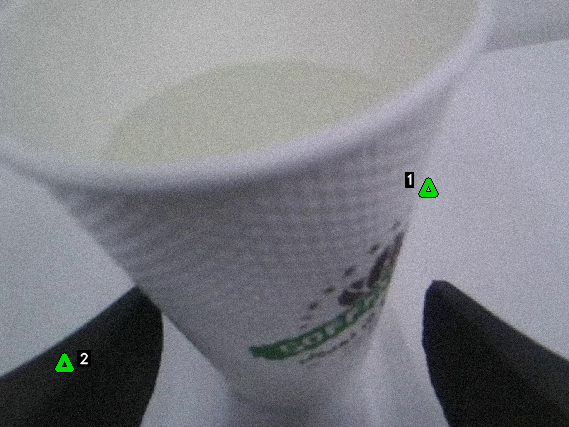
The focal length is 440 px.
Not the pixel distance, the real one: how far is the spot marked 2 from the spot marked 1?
6.7 inches

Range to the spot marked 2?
2.9 inches

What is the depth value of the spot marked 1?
8.1 inches

